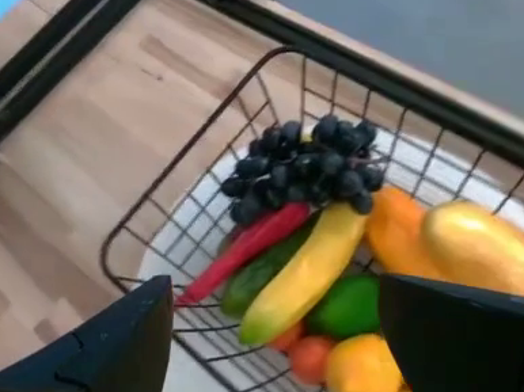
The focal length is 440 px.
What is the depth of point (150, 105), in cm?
50.9
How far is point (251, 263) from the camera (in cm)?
37.0
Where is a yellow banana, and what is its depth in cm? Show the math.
Location: (307, 266)
Opposite edges: (287, 263), (325, 293)
Size in pixels = sqrt((325 - 287)^2 + (293 - 263)^2) = 48 px
True size ≈ 3.6 cm
Depth = focal length * true size / size in pixels = 440 * 3.6 / 48 = 33.0 cm
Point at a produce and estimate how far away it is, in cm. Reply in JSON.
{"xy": [312, 360], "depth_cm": 33.2}
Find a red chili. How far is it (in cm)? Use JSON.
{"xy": [253, 240], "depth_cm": 36.2}
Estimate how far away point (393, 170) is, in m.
0.412
